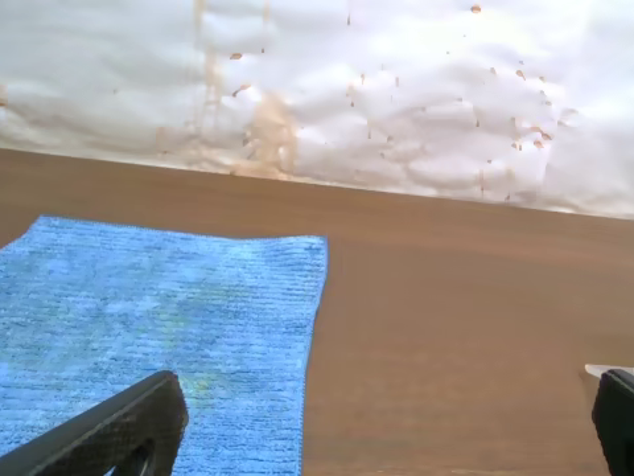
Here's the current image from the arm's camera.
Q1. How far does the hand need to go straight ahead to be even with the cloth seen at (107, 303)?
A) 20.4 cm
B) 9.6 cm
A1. A)

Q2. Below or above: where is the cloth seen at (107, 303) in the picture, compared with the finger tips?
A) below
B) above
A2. B)

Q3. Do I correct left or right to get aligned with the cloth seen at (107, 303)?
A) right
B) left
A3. B)

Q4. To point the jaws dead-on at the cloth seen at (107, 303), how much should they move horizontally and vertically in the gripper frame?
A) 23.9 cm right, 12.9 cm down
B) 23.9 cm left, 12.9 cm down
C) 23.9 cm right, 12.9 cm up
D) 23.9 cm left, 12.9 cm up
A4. B)

